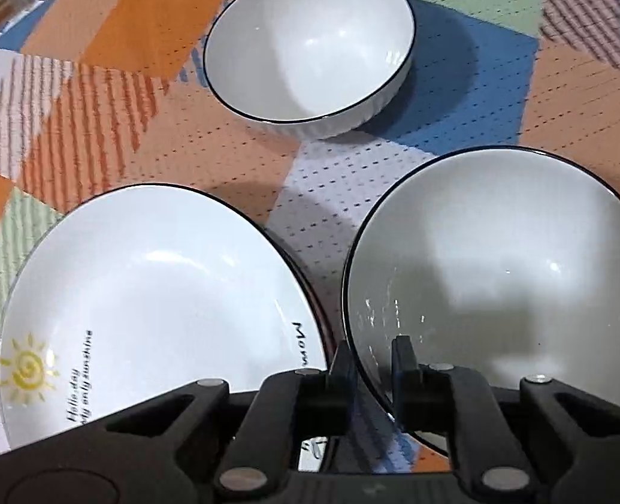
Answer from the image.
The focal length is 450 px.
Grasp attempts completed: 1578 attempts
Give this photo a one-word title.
Tableware
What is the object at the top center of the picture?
It is a small white bowl with a dark rim.
Distance of the sun drawing near [29, 369] from the lens?
Roughly 0.225 m
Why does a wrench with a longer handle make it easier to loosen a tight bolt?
A longer handle gives more leverage, so the same push makes a greater turning force.
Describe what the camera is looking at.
White dishes with dark rims sit on a colorful patchwork-patterned cloth. There is a small bowl at the top, a larger bowl on the right and a plate with printed decorations on the left. Black gripper parts show along the bottom edge.
What's the z-distance of the patterned cloth near [85, 114] from the camera?
Roughly 0.318 m
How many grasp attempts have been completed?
1578 attempts
